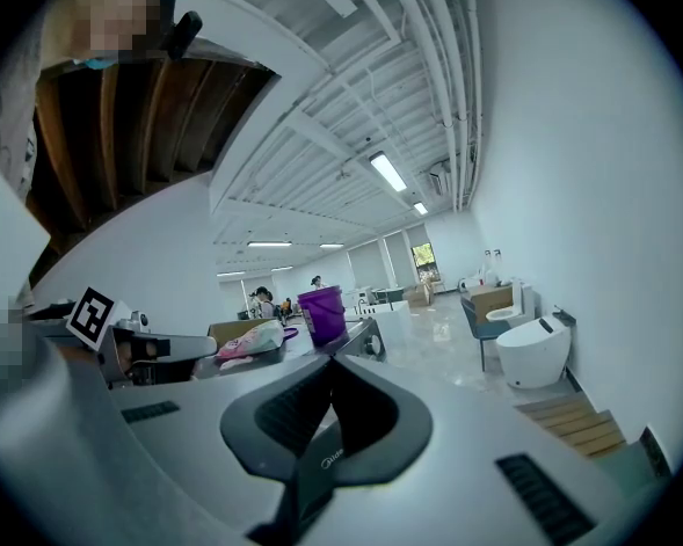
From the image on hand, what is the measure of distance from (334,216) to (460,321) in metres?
3.393

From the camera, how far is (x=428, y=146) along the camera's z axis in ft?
6.883

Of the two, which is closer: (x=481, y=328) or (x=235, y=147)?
(x=235, y=147)

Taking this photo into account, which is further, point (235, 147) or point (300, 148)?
point (300, 148)

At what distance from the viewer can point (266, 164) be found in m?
1.804

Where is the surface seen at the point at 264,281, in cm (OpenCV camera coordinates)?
(-213.7, 23.0, 465.5)

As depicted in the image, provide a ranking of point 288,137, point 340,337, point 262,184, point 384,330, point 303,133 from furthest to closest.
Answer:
point 384,330 → point 262,184 → point 288,137 → point 303,133 → point 340,337

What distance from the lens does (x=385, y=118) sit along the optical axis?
1.522 meters

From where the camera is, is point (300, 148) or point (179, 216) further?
point (300, 148)

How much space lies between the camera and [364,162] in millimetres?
2135

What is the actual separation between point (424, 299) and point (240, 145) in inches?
187.45

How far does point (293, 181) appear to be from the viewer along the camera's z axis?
7.693 feet

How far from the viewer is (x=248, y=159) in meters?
1.370

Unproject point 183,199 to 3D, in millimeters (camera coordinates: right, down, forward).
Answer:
(-1497, -698, 1250)

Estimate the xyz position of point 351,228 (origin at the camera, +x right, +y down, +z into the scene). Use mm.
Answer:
(267, -1117, 4364)

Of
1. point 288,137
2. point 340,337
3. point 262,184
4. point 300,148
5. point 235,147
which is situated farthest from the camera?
point 262,184

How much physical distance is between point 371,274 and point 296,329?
4.261m

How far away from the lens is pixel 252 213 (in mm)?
2661

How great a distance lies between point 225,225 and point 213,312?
2134 mm

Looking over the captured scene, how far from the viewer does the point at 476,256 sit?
3.664 m

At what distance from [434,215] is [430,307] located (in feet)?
7.629

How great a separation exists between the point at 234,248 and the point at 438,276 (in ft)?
16.414

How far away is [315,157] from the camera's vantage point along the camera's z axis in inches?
77.32
